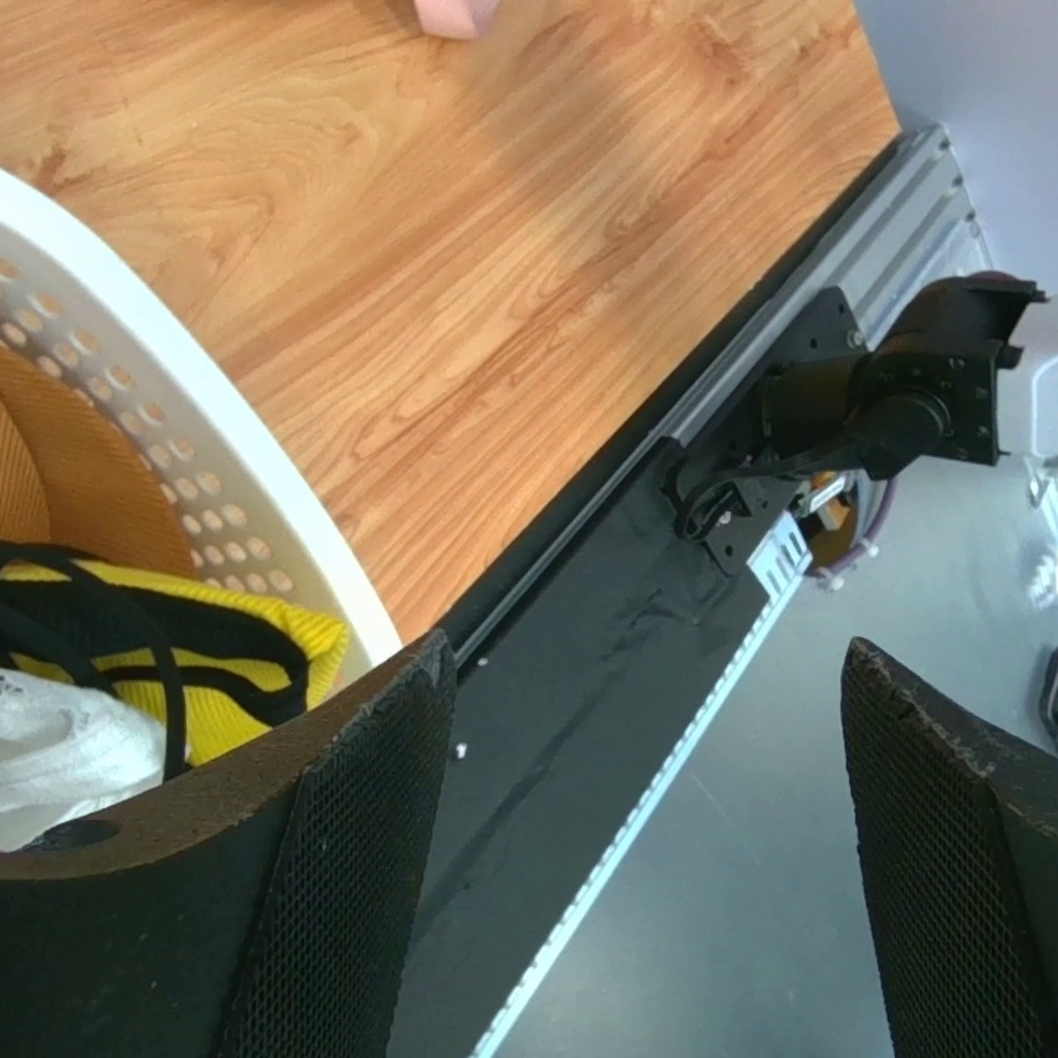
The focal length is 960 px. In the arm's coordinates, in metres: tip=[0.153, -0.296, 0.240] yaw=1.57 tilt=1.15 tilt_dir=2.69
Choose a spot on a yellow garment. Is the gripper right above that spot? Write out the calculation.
Yellow garment: at (28, 629)
Where the gripper would land: (311, 640)
Error right in the image: about -0.057 m
Error up in the image: about 0.002 m
Image right, in the arm's axes = (cos(yaw), sin(yaw)) = (cos(1.57), sin(1.57)) = (0.001, 1.000)
Image up, in the arm's axes = (-sin(yaw), cos(yaw)) = (-1.000, 0.001)
Move = error right * image right + error up * image up = -0.057 * (0.001, 1.000) + 0.002 * (-1.000, 0.001) = (-0.002, -0.057) m
New position = tip + move = (0.153, -0.296) + (-0.002, -0.057) = (0.151, -0.353) m
Length of the move = sqrt((-0.002)^2 + (-0.057)^2) = 0.057 m
Lined up (within 0.02 m)? 0.057 >= 0.02, so no
